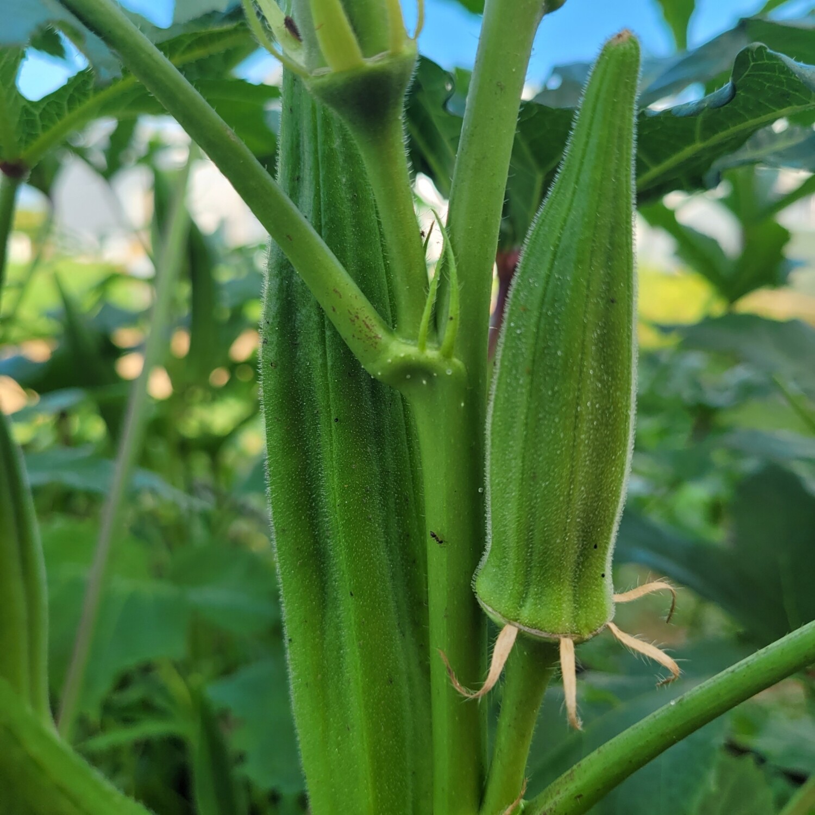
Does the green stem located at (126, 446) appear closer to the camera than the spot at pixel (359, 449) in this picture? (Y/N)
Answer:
N.
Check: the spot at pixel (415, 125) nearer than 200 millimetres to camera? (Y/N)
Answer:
N.
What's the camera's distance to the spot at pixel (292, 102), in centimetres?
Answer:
Maybe 30.5 centimetres.
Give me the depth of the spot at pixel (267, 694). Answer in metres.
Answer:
Depth: 0.445 metres.
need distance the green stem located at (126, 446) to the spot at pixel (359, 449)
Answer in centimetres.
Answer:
That's roughly 14.9 centimetres.
